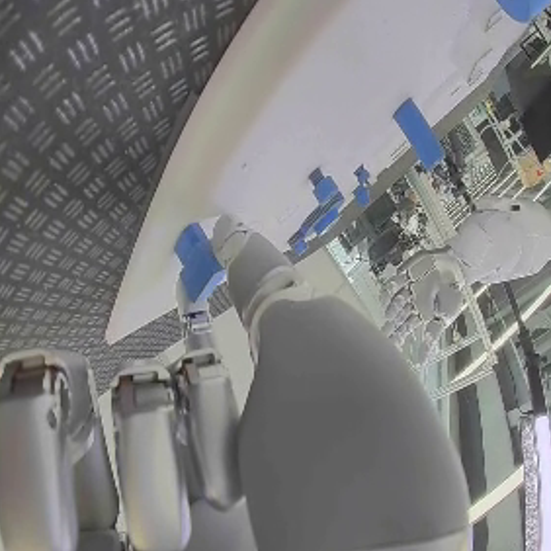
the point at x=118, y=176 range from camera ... 0.077m
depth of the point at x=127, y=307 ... 0.145m
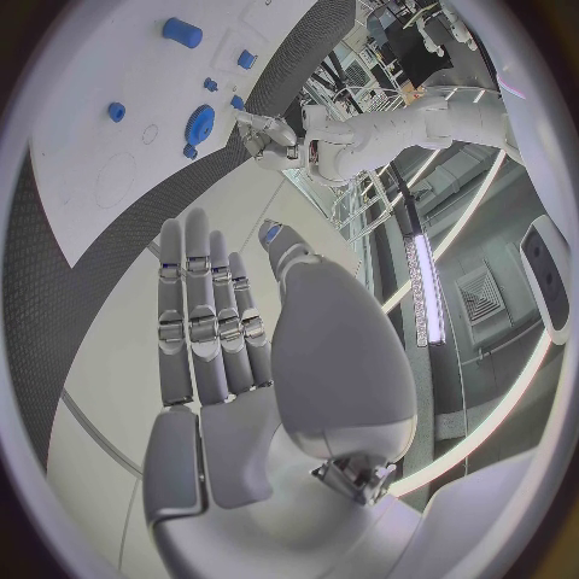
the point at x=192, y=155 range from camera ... 0.226m
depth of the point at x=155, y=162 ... 0.172m
